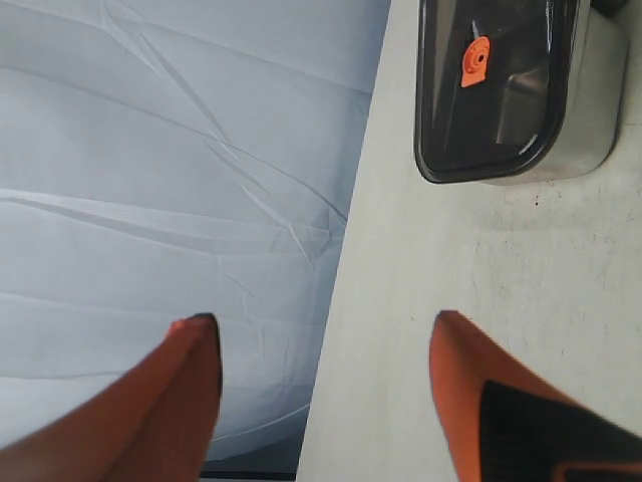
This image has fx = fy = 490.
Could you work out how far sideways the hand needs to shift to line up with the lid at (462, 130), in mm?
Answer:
Right 112 millimetres
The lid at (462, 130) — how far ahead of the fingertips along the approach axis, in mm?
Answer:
292 millimetres
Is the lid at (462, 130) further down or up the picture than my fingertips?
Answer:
Up
